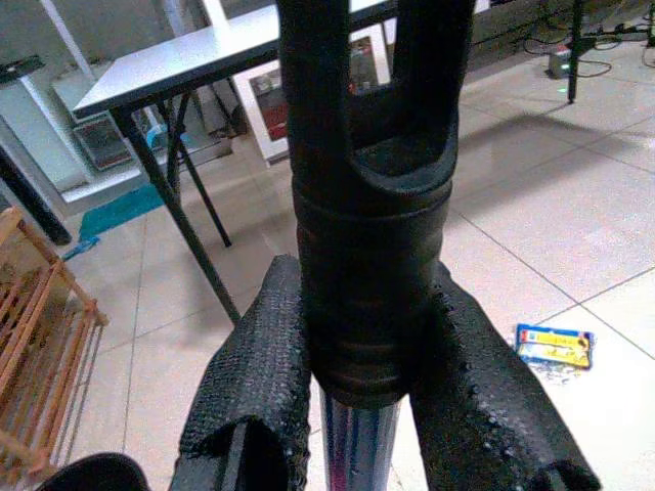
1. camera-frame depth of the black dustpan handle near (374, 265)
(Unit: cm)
The camera sees the black dustpan handle near (374, 265) at a depth of 6.2 centimetres.
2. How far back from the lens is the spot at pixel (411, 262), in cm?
The spot at pixel (411, 262) lies at roughly 6.4 centimetres from the camera.
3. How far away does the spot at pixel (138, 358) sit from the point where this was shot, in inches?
In this image, the depth of the spot at pixel (138, 358) is roughly 46.3 inches.
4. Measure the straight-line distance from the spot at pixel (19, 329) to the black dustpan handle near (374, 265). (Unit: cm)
Measured in 3D, the distance from the spot at pixel (19, 329) to the black dustpan handle near (374, 265) is 120.5 centimetres.
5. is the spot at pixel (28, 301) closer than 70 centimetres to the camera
No
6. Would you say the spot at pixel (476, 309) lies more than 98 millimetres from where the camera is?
No
